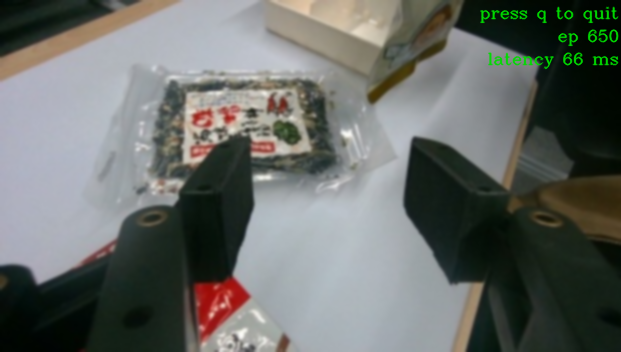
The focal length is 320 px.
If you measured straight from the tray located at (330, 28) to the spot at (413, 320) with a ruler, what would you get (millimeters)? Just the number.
330
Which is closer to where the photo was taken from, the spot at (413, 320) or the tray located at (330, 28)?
spot at (413, 320)
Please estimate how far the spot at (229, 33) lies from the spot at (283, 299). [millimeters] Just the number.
371
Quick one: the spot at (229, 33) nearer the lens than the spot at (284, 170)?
no
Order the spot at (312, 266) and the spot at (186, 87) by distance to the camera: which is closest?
spot at (312, 266)
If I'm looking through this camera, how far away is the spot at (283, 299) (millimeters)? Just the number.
239
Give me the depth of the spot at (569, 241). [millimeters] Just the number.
65
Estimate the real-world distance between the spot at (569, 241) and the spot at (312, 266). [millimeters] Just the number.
207
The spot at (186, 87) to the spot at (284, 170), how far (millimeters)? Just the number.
157
